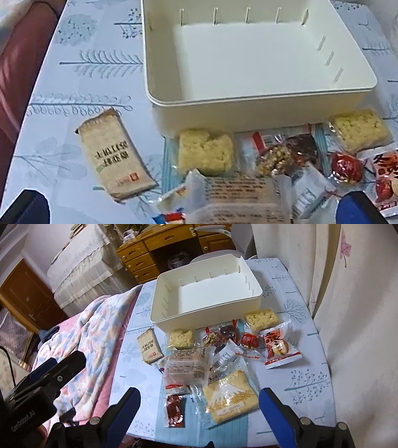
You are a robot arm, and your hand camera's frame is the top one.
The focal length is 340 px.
Is the tan packet at (114, 154) small enough across to fit a 10 cm opening?
[A] Yes [B] No
A
What's the as-the-crow-flies distance from the cream plastic box at (255, 48) to the red-and-white packet at (395, 174)?
[A] 30.1 cm [B] 133.3 cm [C] 280.3 cm [D] 63.4 cm
A
The cream plastic box at (255, 48) vs the tan packet at (114, 154), which is nearer the lens?
[A] the tan packet [B] the cream plastic box
A
What is the depth value of the red round sweet at (346, 168)?
[A] 22.5 cm [B] 39.3 cm
B
